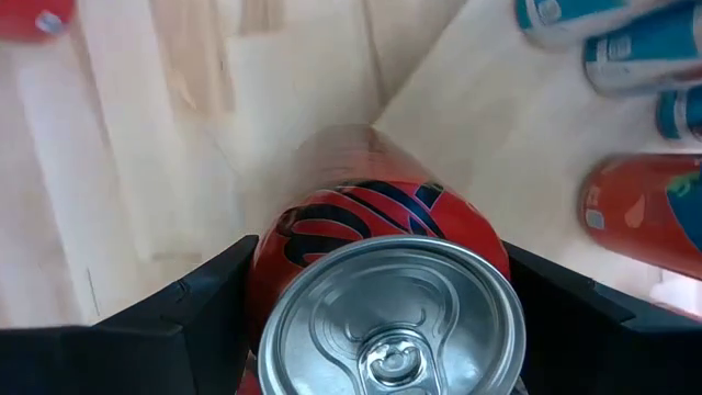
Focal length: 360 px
How far would my fingertips travel in a straight line to get to the blue-tabbed can near column 559, row 22?
Options: 32.1 centimetres | 16.5 centimetres

16.5 centimetres

what depth is the red can near column 371, row 195 at
Options: 7.5 centimetres | 13.7 centimetres

7.5 centimetres

Compute the lateral displacement of the red can near column 371, row 195 from the center of the fingertips.

left by 0.6 centimetres

How far apart are the jaw tips and the silver can near column 396, row 322?
Options: 3.9 centimetres | 13.5 centimetres | 7.3 centimetres

3.9 centimetres

How far above or below the gripper's pointing line does the red can near column 371, row 195 sit in the in-hand camera?
Options: down by 2.9 centimetres | up by 2.9 centimetres

up by 2.9 centimetres

